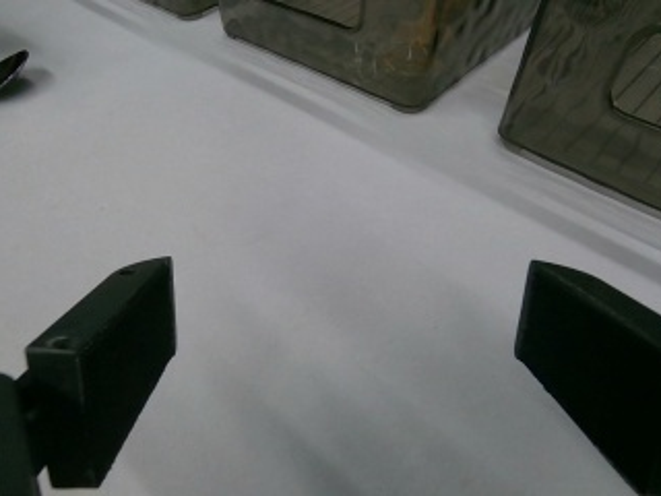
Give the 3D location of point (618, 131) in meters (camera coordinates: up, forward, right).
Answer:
(0.042, 0.167, 0.103)

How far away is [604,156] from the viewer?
6.91 inches

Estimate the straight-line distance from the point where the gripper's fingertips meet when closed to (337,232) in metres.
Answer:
0.065

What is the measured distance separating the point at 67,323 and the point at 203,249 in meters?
0.109

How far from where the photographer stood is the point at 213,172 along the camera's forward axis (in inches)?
7.89

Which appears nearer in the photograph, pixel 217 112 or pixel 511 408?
pixel 511 408

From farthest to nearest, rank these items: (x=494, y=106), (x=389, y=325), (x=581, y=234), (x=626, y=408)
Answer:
(x=494, y=106) > (x=581, y=234) > (x=389, y=325) > (x=626, y=408)

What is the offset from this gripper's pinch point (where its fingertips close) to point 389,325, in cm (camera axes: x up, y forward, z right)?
(-1.9, 3.7, 1.8)

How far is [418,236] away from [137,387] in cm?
12.2

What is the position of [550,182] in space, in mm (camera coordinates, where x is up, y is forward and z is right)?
(27, 190, 90)

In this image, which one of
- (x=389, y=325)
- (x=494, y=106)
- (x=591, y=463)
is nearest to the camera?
(x=591, y=463)

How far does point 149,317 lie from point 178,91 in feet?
0.650

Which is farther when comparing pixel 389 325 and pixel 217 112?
pixel 217 112

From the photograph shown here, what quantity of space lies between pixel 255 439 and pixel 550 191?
147 millimetres

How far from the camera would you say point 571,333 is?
0.277 feet

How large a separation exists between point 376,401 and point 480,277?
59 millimetres

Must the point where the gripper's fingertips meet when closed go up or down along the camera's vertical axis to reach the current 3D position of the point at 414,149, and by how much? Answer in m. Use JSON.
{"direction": "up", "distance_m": 0.051}

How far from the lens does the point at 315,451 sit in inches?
4.94

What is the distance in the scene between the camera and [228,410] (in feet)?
0.438

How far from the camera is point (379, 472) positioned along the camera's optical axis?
0.122 metres

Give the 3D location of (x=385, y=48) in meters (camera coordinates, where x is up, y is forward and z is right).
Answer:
(0.091, 0.207, 0.025)

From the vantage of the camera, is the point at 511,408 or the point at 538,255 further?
the point at 538,255

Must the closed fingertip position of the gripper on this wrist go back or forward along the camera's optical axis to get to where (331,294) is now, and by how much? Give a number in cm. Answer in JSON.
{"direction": "forward", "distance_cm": 4.6}

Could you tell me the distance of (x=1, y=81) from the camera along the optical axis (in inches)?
9.46

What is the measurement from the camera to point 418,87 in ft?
0.698

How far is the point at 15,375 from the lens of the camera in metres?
0.136

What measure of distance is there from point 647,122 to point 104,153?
22.5cm
